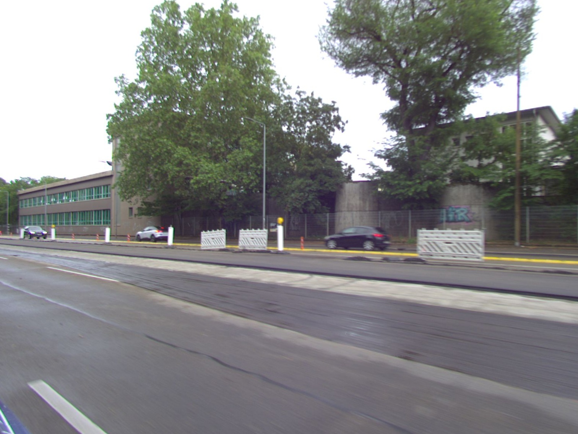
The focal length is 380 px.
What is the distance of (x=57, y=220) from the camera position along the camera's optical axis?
78787 mm

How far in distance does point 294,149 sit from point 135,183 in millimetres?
20928

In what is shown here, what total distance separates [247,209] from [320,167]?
11119 millimetres

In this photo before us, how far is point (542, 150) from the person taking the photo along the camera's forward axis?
2207cm

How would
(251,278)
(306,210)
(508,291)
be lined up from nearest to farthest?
(508,291) < (251,278) < (306,210)

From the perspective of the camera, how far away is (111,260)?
1774 centimetres

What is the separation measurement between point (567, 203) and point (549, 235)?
3793 mm

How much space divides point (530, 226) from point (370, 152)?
502 inches

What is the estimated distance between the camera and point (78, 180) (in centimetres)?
7071

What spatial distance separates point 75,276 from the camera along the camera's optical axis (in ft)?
39.3

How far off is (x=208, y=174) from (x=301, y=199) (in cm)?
1119

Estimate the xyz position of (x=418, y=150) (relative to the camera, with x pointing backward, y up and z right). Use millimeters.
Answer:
(-26830, 4575, 9159)

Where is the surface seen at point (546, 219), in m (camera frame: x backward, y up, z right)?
(-24.96, -0.17, 17.21)

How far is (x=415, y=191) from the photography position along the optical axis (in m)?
26.6

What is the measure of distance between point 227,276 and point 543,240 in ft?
67.9

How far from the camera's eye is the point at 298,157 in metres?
37.4

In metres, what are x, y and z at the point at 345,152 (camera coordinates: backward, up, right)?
(-37.66, 6.21, 5.57)

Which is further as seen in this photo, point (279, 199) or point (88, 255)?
point (279, 199)

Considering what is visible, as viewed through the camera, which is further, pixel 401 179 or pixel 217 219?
pixel 217 219

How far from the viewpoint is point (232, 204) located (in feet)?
134

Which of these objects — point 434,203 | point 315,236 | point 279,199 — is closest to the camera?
point 434,203

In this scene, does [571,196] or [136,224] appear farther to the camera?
[136,224]

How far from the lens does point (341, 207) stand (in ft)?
109
